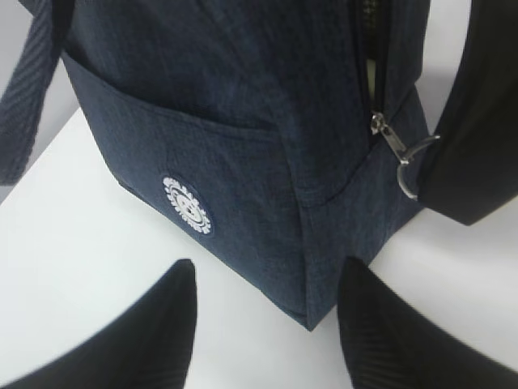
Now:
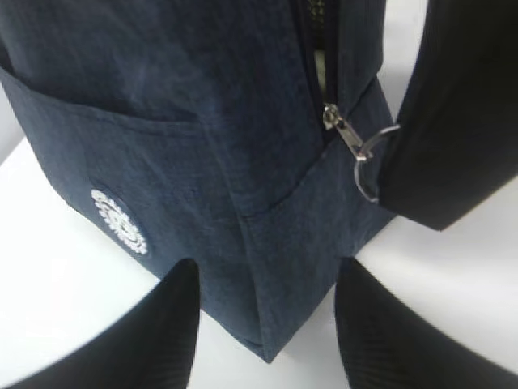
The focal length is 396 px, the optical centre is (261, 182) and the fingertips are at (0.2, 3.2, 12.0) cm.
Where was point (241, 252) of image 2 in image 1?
[298, 237]
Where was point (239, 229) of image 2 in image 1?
[298, 218]
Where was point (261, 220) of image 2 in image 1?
[319, 211]
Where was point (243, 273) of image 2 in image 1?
[297, 254]
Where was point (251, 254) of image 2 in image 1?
[307, 239]
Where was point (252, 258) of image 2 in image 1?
[308, 242]
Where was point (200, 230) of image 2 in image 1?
[264, 217]
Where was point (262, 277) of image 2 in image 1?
[314, 258]
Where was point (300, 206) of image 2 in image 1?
[349, 200]
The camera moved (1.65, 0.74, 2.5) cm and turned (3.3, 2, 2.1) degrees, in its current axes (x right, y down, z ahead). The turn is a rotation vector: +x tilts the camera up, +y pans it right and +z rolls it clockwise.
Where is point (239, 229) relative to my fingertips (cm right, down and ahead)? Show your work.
Match in image 1: (298, 218)
Lens distortion: small
Corrected for the turn = (298, 218) rotated by (-3.3, -2, -2.1) degrees = (286, 240)
Disparity in x = 286 - 239 = 47 px
Pixels from centre = 286 - 261 = 25 px
Depth = (focal length * move right - pixels from centre * move ahead) / disparity = (396 * 1.65 - 25 * 2.5) / 47 = (653.4 - 62.5) / 47 = 590.9 / 47 = 12.6 cm
Right of the camera = (x - centre x) * depth / focal length = (239 - 261) * 12.6 / 396 = -0.7 cm
Down from the camera = (y - centre y) * depth / focal length = (229 - 182) * 12.6 / 396 = 1.5 cm
From the fingertips = (right, down, depth) - fingertips = (-0.7, 1.5, 12.6) - (0.2, 3.2, 12.0) = (-0.9, -1.7, 0.6) cm
Between the fingers? maybe
